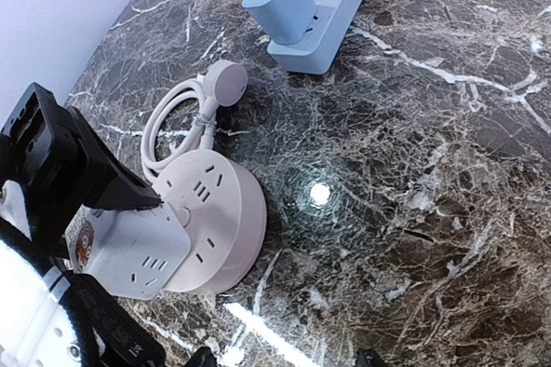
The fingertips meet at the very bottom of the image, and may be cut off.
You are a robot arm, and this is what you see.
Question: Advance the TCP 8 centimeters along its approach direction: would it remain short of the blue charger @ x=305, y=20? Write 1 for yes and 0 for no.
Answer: 1

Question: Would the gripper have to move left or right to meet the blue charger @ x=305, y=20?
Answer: Right

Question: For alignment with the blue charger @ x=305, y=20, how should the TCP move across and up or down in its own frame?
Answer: 1.3 centimeters right, 11.5 centimeters up

